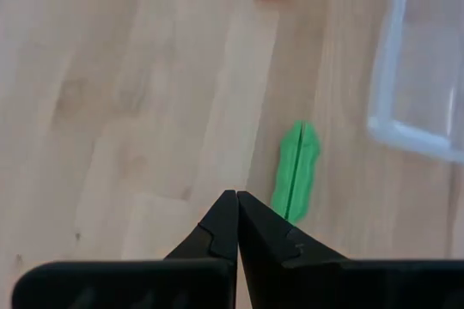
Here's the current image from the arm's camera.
Tell me whether the jaws would still fall short of the container @ (428,89) once pushed 100 mm along their axis. (Y/N)
=> Y
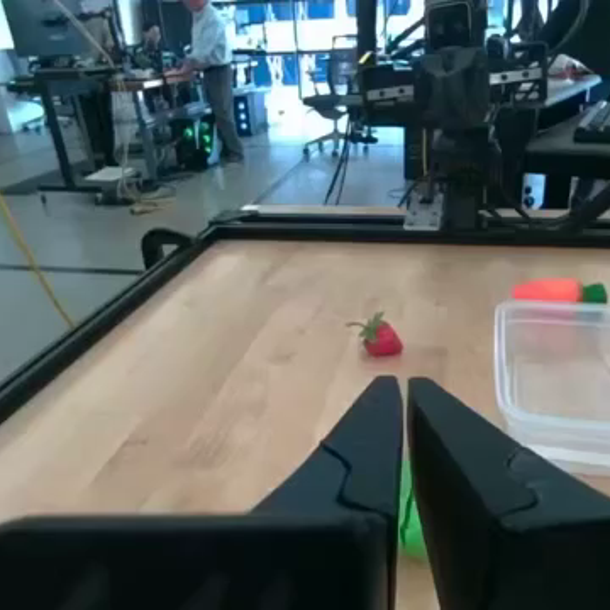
Tell me whether the jaws would still fall short of the small red strawberry @ (377,331) once pushed 650 mm along their axis. (Y/N)
=> N
